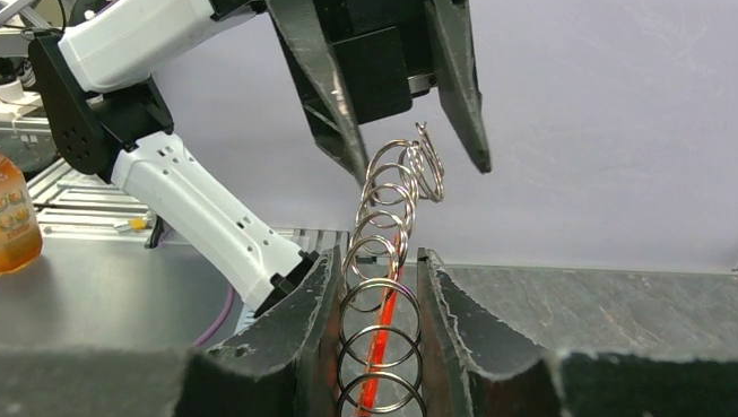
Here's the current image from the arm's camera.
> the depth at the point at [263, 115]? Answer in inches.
I'd estimate 28.4 in.
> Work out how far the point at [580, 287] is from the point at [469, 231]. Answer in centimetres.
My estimate is 19.3 cm.
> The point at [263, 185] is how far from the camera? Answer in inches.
Around 30.6 in.
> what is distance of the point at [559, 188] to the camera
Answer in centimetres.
Close to 77.4 cm.
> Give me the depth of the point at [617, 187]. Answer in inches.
It's roughly 30.4 in from the lens.
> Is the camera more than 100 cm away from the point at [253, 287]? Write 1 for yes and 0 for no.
0
